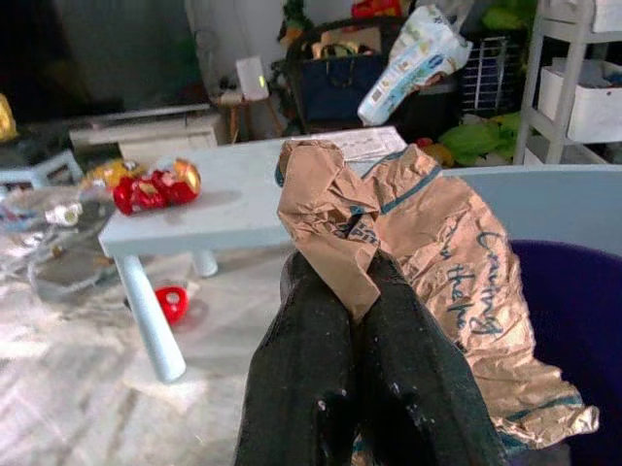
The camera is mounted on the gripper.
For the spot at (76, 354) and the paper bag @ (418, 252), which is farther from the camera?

the spot at (76, 354)

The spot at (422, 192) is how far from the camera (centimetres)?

about 13.1 centimetres

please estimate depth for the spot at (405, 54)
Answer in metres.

about 1.321 metres

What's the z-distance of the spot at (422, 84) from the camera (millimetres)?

about 1341 millimetres

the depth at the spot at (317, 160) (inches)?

about 3.9 inches

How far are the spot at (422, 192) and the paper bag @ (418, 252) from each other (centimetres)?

about 2.5 centimetres

